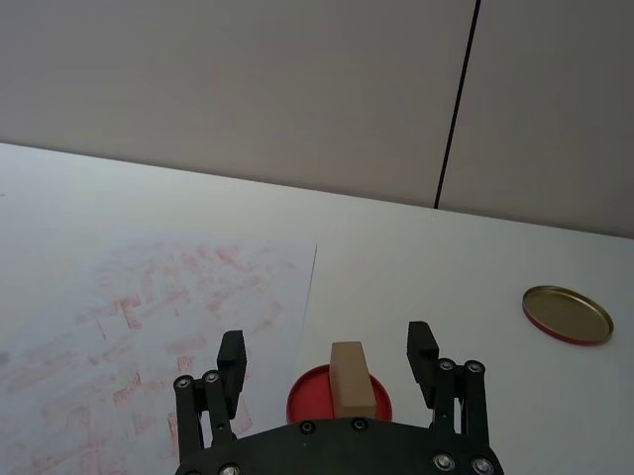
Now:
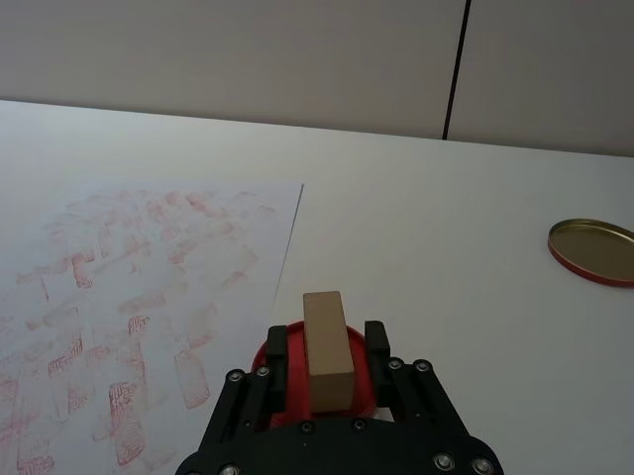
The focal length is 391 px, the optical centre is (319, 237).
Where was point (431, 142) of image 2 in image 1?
[425, 210]
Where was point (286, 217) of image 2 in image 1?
[305, 273]
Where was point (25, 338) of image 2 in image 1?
[89, 372]
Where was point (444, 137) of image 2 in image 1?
[435, 206]
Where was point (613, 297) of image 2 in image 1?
[573, 352]
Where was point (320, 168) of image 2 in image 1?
[331, 230]
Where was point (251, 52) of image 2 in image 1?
[271, 124]
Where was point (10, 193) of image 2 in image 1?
[59, 239]
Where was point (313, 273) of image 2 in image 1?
[330, 324]
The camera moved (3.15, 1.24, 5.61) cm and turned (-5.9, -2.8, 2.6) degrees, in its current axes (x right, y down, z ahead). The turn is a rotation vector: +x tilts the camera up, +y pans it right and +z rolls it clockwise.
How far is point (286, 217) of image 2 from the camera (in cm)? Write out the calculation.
Match in image 1: (305, 273)
Lens distortion: small
With the camera's turn undone = (305, 273) rotated by (5.9, 2.8, -2.6) degrees = (325, 233)
Disparity in x = 325 − 286 = 39 px
Pixels from centre = 325 − 319 = 6 px
Depth = (focal length × move right − pixels from centre × move ahead) / disparity = (391 × 3.15 − 6 × 5.61) / 39 = (1231.65 − 33.66) / 39 = 1197.99 / 39 = 30.7 cm
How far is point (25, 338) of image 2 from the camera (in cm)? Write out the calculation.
Match in image 1: (89, 372)
Lens distortion: small
With the camera's turn undone = (89, 372) rotated by (5.9, 2.8, -2.6) degrees = (125, 335)
Disparity in x = 125 − 25 = 100 px
Pixels from centre = 125 − 319 = -194 px
Depth = (focal length × move right − pixels from centre × move ahead) / disparity = (391 × 3.15 − (-194) × 5.61) / 100 = (1231.65 − (-1088.34)) / 100 = 2319.99 / 100 = 23.2 cm
